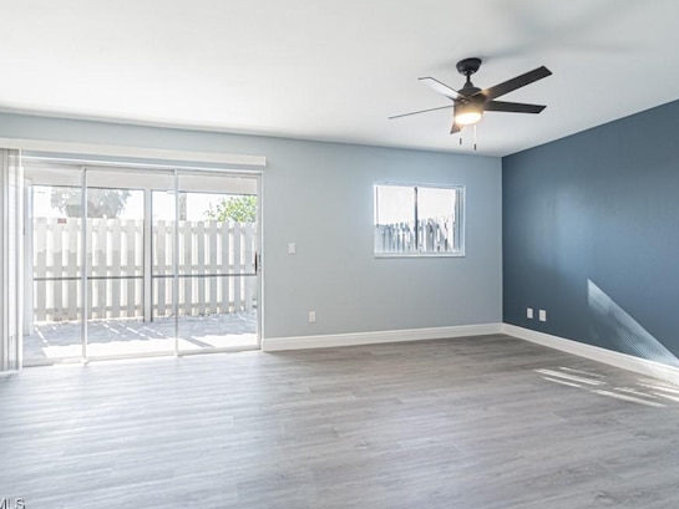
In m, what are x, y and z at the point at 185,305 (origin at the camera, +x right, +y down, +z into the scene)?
(-1.85, 0.61, 4.58)

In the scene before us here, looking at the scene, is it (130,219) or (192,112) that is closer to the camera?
(192,112)

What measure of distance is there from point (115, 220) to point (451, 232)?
435 cm

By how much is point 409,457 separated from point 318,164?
3.46 m

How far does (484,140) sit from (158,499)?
15.2 feet

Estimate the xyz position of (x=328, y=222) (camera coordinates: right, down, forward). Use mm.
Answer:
(-141, -405, 4791)

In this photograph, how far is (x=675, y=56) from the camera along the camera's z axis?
2685 mm

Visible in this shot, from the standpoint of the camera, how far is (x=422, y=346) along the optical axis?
4.79 meters

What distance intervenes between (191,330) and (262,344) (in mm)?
924

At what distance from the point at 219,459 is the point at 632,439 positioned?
99.4 inches

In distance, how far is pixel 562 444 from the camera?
7.73 feet

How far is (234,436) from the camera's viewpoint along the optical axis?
2.45 metres

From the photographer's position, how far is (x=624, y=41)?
249cm

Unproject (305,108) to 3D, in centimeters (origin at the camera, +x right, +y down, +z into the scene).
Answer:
(-32, -140, 367)

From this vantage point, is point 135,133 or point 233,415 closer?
point 233,415

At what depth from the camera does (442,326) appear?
5300 millimetres

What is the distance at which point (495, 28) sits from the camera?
2.34 metres

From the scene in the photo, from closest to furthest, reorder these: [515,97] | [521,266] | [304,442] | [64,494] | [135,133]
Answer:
[64,494]
[304,442]
[515,97]
[135,133]
[521,266]

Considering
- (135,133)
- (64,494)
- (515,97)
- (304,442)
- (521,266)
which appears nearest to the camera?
(64,494)

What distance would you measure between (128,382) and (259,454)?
189cm

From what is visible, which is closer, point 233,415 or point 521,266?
point 233,415

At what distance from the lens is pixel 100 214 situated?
436cm

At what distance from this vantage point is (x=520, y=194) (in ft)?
17.4
